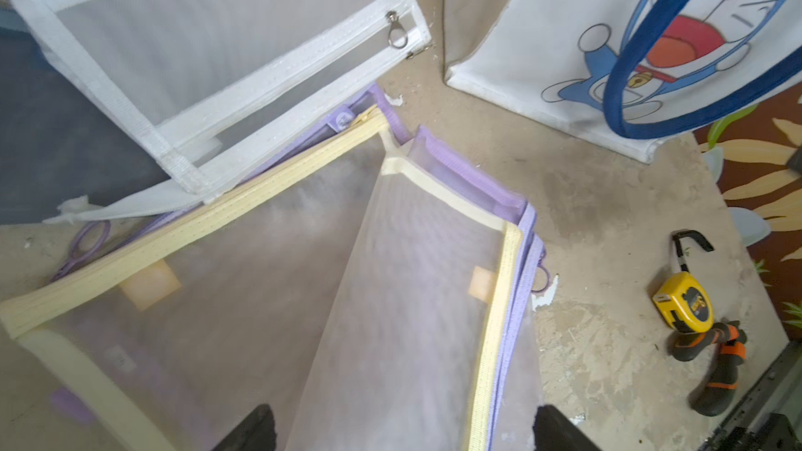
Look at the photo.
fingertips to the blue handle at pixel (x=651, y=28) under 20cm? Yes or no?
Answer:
No.
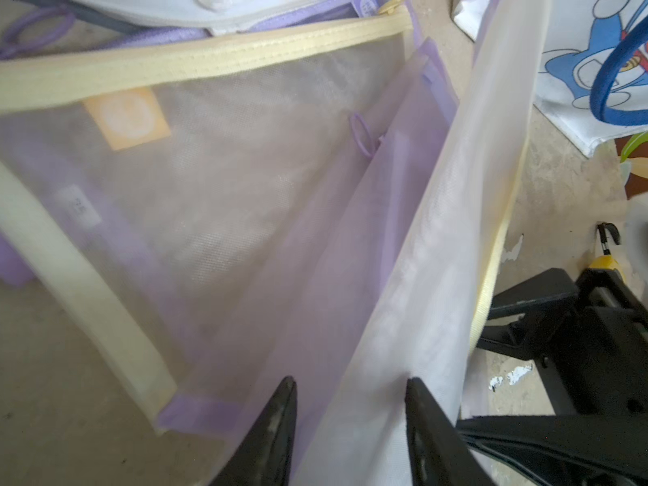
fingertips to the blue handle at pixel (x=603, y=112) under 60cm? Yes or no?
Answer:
Yes.
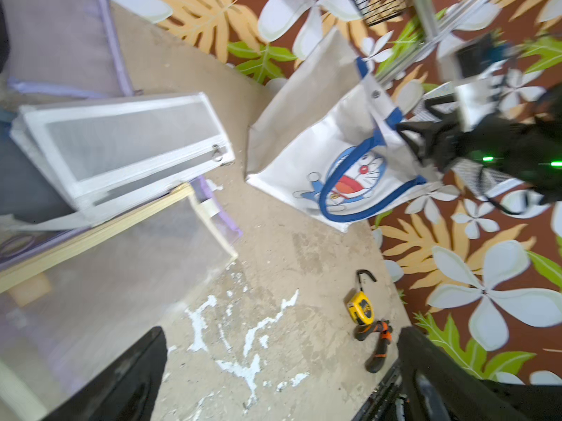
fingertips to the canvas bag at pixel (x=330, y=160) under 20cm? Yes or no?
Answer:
No.
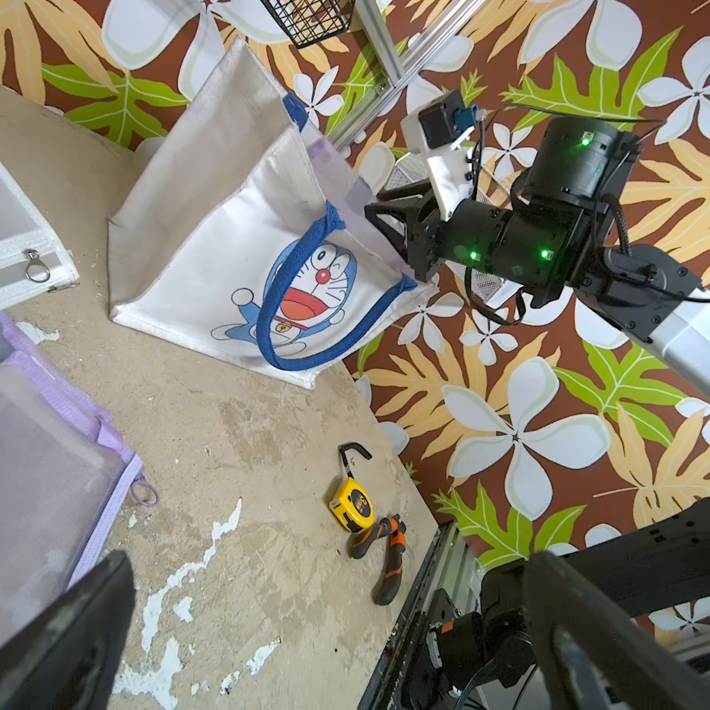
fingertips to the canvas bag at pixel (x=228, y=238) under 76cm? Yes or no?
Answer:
Yes.
